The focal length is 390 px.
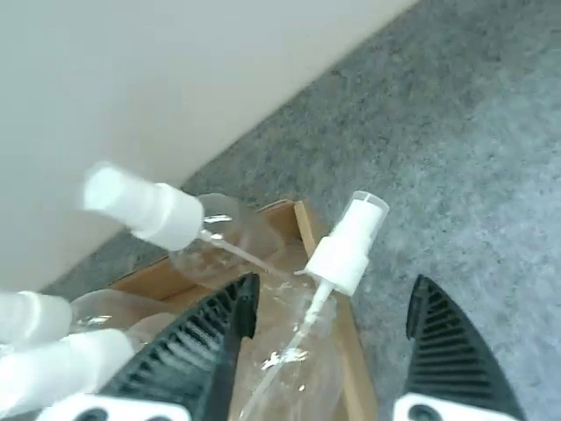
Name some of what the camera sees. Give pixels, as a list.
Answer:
- clear bottle (290, 352)

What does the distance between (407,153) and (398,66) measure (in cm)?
7.0

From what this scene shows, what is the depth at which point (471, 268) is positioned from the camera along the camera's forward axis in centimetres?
19.9

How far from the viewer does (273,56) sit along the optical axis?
27.8 centimetres

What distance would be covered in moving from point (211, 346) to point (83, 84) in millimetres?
209

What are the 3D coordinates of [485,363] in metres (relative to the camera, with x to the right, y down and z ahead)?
(0.044, 0.033, 0.085)

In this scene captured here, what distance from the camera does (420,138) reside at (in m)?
0.242

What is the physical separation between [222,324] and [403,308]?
135 mm

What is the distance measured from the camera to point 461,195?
8.48 inches

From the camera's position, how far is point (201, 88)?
274 millimetres

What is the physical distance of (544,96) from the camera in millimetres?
213

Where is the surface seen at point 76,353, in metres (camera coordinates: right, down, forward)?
(-0.079, 0.056, 0.157)

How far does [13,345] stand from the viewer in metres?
0.141

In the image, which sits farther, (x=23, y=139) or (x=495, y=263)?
(x=23, y=139)

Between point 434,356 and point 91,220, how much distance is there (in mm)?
304

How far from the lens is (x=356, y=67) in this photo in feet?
0.951

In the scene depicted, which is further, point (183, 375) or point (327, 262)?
point (327, 262)

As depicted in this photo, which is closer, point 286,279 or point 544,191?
point 544,191
